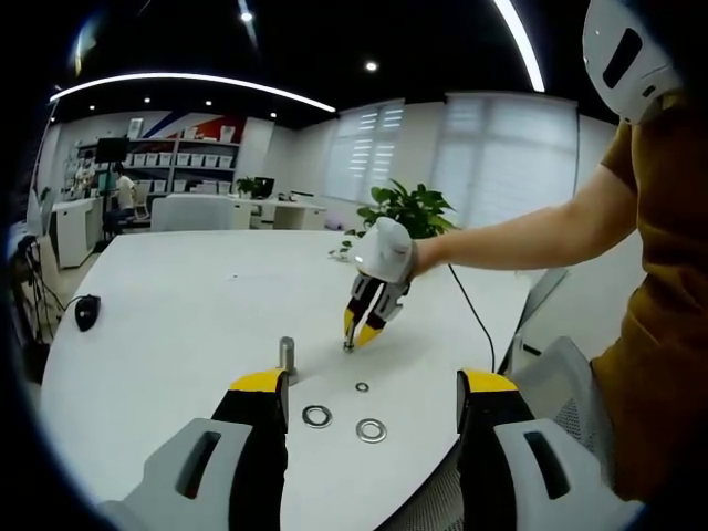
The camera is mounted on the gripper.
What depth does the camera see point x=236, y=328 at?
1.2 ft.
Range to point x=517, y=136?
Depth: 5.7 ft.
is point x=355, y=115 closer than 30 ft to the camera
yes
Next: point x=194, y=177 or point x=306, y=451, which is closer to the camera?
I'd say point x=306, y=451.
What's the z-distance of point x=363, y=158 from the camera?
Maybe 10.8 ft.
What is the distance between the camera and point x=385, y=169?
I'd estimate 9.9 ft.
